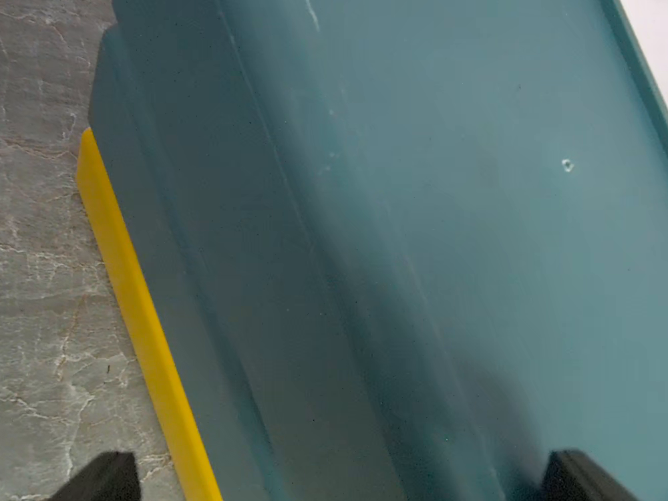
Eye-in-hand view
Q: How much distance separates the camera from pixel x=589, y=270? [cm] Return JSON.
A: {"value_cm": 13.7}
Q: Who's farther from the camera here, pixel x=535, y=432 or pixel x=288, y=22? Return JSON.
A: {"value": "pixel x=535, y=432"}
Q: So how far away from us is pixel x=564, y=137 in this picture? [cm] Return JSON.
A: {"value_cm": 14.5}
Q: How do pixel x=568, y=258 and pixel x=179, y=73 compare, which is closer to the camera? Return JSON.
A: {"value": "pixel x=179, y=73"}
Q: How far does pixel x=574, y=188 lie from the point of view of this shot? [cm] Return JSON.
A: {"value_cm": 14.2}
